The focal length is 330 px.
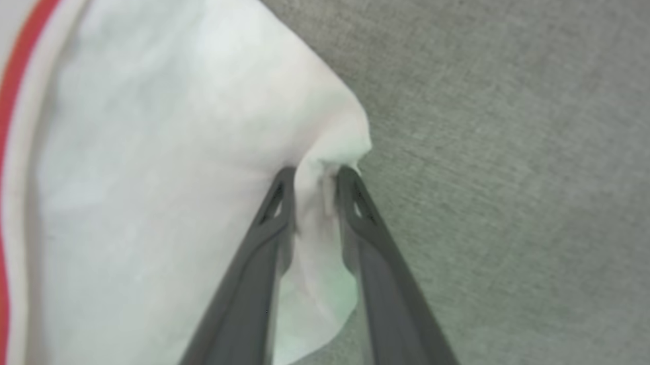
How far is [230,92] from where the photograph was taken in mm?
79

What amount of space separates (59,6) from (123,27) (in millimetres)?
16

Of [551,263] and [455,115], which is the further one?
[551,263]

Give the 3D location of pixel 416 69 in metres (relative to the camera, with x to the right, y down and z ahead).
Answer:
(0.024, -0.030, 0.083)

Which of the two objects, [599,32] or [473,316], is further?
[473,316]

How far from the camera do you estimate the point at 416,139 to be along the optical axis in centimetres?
9.0

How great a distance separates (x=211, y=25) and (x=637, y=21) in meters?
0.12

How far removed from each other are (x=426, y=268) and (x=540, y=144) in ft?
0.17

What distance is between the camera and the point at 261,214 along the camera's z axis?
0.08m

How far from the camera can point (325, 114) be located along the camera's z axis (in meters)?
0.08

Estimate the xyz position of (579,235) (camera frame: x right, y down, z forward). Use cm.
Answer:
(8.3, 1.7, 10.8)

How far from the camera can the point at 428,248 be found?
10.3 cm

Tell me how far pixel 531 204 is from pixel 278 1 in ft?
0.31

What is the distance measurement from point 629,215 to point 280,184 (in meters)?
0.12

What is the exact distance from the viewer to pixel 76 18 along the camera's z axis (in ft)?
0.23

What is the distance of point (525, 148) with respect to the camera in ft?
0.31

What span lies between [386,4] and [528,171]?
6.4 centimetres

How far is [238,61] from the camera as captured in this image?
0.252 ft

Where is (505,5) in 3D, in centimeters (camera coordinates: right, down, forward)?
(4.6, -4.5, 7.9)

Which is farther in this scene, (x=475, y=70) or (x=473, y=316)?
(x=473, y=316)

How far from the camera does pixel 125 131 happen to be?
82mm
